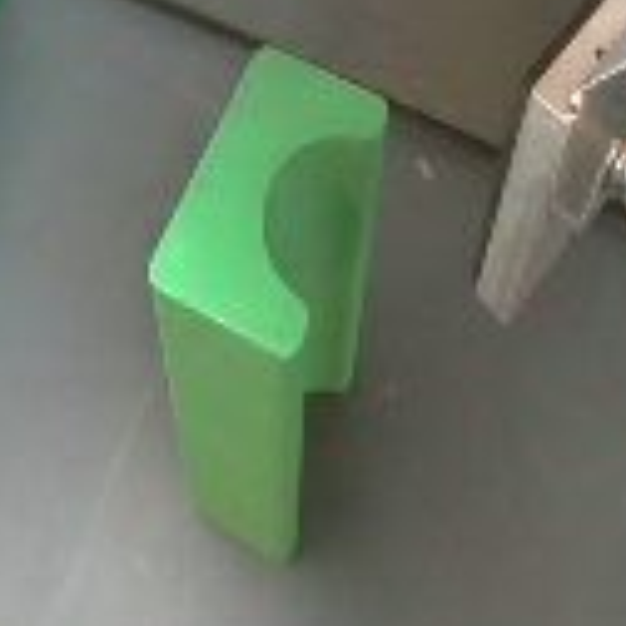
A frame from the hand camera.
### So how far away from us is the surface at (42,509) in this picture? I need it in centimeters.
about 24.7 centimeters

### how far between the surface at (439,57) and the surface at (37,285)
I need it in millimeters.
about 166 millimeters

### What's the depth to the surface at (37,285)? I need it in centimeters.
about 27.8 centimeters

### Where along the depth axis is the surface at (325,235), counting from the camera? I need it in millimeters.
about 208 millimeters

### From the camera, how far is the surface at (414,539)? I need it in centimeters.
about 25.0 centimeters

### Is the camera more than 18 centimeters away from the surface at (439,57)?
yep

